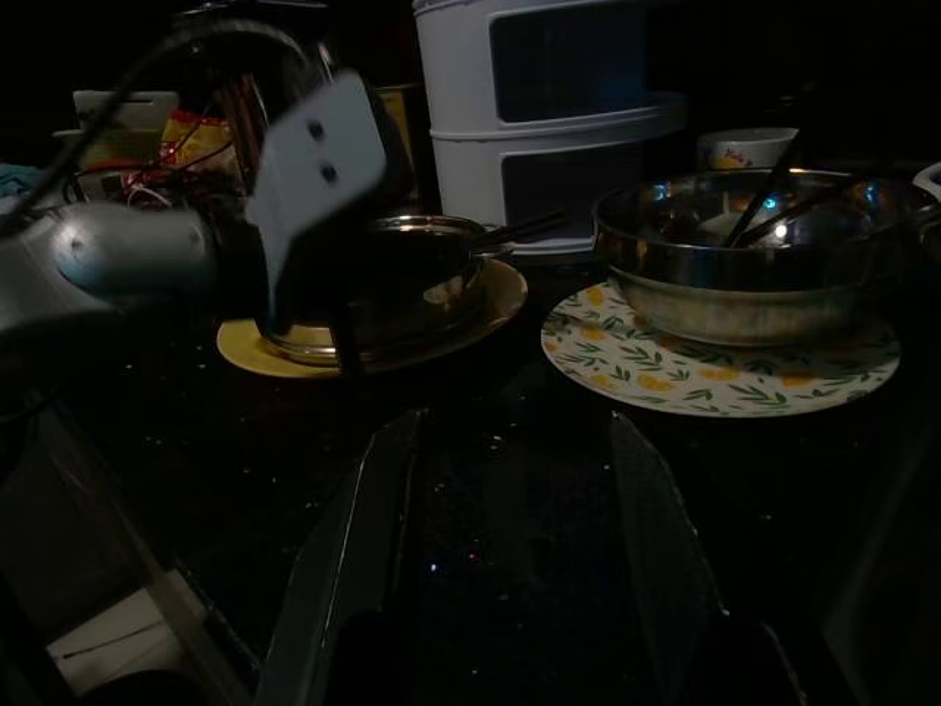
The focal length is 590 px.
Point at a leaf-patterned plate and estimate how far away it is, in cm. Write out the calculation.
Position in the image: (721, 361)
Edge pixels: (541, 330), (884, 383)
Apparent size = √((884 − 541)² + (383 − 330)²) = 347 px
Real size ≈ 17.8 cm
Depth = focal length × real size / apparent size = 590 × 17.8 / 347 = 30.3 cm
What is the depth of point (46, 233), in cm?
22.8
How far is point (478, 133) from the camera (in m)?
0.492
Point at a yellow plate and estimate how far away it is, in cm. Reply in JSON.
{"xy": [258, 352], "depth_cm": 37.9}
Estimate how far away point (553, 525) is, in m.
0.229
